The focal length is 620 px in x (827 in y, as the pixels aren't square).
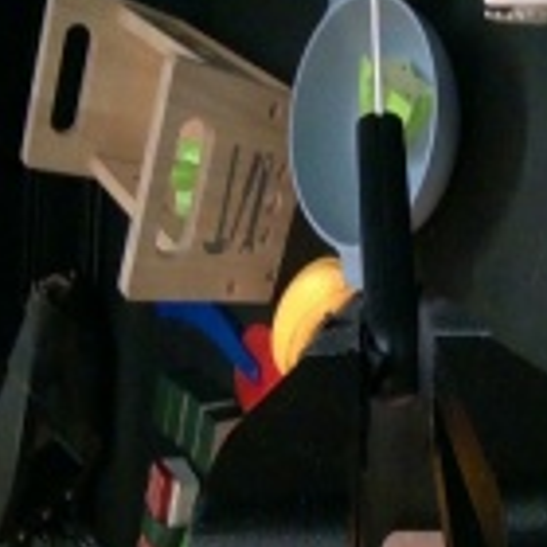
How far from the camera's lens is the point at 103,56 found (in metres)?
0.58

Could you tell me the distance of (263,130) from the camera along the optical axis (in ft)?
1.45

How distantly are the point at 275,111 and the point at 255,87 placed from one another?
24 millimetres

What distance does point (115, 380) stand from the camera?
711 mm

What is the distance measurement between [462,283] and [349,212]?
82 millimetres

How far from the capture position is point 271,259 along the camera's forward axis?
1.607 feet

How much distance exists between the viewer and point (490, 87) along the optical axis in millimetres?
357

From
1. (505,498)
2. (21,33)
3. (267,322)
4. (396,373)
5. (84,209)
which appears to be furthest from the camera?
(21,33)

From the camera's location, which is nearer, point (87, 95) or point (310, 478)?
point (310, 478)

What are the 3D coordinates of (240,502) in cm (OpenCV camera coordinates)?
(-0.4, 2.1, 7.7)

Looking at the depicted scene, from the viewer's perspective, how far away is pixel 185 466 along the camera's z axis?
22.79 inches

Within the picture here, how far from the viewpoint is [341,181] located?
0.41 m

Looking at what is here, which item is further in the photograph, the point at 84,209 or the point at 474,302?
the point at 84,209

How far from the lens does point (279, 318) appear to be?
0.45 m

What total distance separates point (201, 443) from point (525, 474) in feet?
1.49

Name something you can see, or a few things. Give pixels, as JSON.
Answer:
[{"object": "knife", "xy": [380, 99]}]

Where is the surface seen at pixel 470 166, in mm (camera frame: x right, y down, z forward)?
(121, -50, 366)

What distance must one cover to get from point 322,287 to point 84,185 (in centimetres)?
45.7
